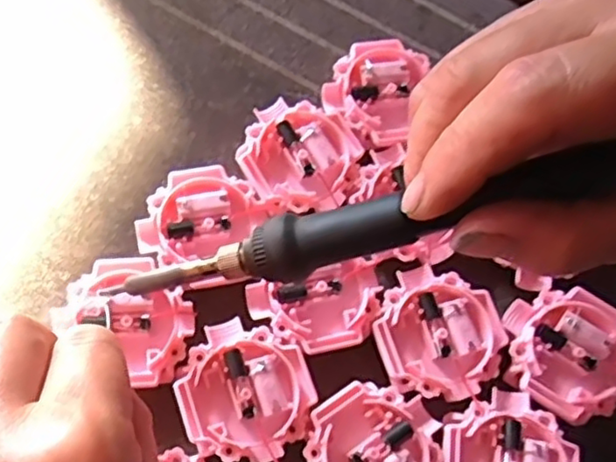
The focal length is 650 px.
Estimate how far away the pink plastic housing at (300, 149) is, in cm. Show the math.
Edge pixels: (236, 153), (364, 153)
Actual size ~ 5.8 cm
Size in pixels = 364 - 236 = 128 px
Depth = focal length * actual size / size in pixels = 650 * 5.8 / 128 = 29.5 cm
